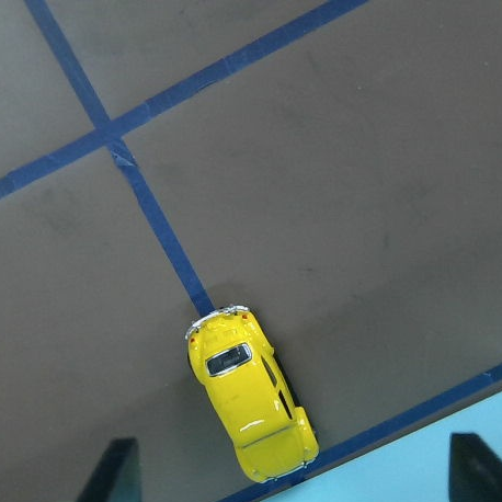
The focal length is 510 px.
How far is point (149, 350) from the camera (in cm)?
31.1
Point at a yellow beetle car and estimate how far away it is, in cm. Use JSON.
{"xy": [230, 351], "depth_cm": 28.1}
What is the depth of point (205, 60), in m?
0.28
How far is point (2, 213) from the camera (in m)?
0.29
